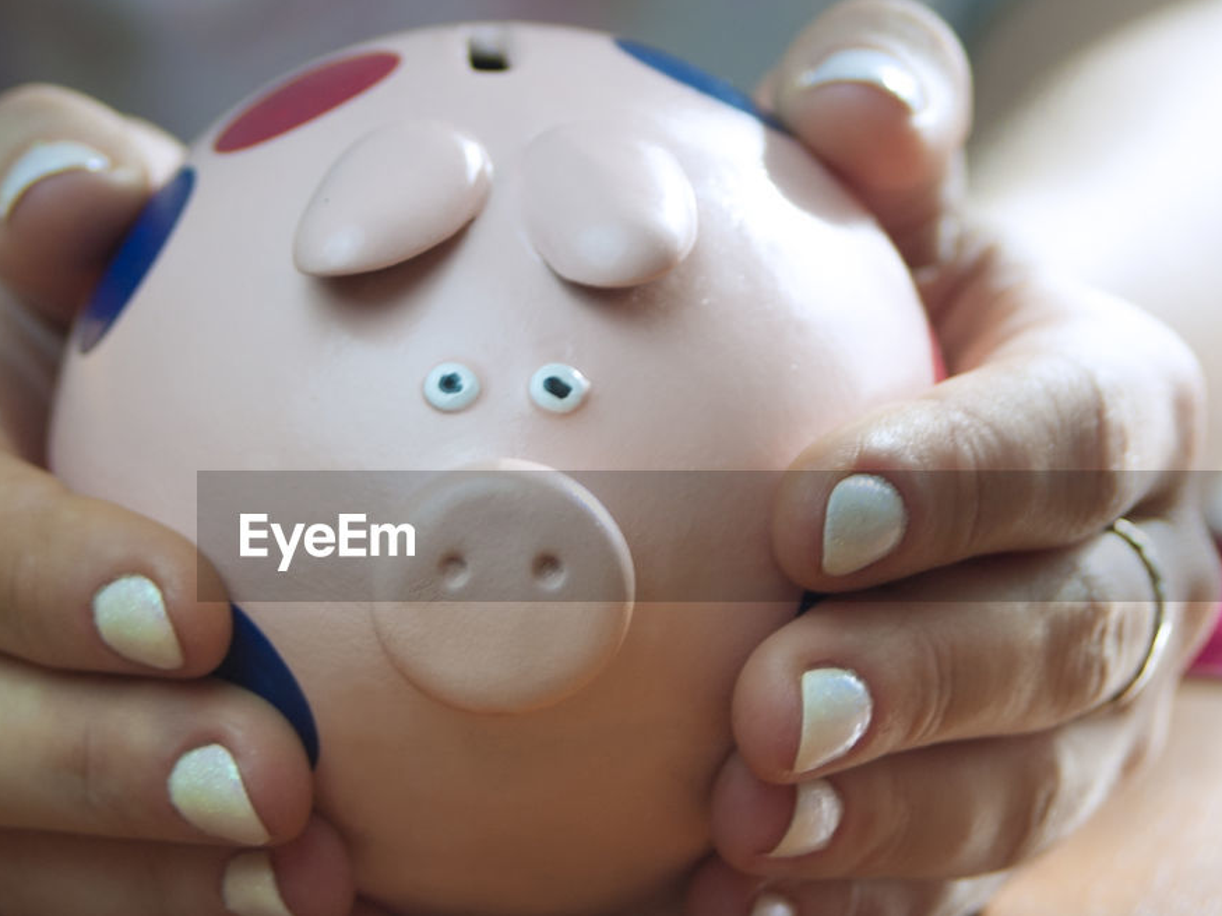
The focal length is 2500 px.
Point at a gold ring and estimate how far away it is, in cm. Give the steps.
Pixel: (1159, 610)
Edges: (1140, 528), (1147, 683)
Size in the image = √((1147 − 1140)² + (683 − 528)²) = 155 px
Actual size ≈ 1.9 cm
Depth = focal length × actual size / size in the image = 2500 × 1.9 / 155 = 30.6 cm
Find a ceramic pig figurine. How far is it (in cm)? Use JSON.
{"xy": [495, 432], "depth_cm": 26.1}
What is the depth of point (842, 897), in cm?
29.0
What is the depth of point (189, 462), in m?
0.273
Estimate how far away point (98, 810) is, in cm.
27.6
